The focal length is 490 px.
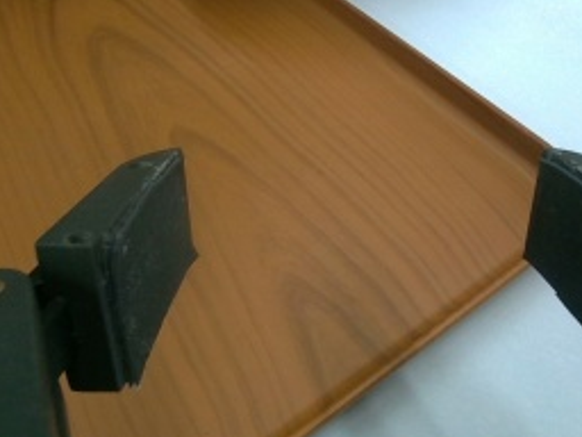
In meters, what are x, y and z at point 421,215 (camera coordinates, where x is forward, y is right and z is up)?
(0.195, 0.053, 0.001)

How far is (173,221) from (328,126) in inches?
5.47

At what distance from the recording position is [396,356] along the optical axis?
0.165 metres

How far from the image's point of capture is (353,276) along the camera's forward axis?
0.183 meters

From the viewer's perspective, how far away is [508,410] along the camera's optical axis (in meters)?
0.152

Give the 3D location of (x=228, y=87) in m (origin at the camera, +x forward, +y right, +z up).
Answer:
(0.251, -0.031, 0.066)

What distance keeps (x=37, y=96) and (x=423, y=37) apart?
206 millimetres

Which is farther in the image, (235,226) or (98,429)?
(235,226)

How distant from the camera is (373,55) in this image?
0.254 m

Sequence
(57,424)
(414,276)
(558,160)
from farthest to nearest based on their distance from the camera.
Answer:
1. (414,276)
2. (558,160)
3. (57,424)

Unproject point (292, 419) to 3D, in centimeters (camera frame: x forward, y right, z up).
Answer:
(15.8, 0.1, -6.3)

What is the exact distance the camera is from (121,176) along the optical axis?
97 mm

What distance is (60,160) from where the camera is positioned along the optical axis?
234 mm

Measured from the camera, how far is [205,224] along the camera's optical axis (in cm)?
20.4

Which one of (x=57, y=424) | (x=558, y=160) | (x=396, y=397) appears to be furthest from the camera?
(x=396, y=397)

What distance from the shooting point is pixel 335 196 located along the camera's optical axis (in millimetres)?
205

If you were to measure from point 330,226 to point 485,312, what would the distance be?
0.066 meters

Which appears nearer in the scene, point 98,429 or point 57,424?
point 57,424

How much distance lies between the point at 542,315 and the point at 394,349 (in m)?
0.054

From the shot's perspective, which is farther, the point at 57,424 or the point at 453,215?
the point at 453,215

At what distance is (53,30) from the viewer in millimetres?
297
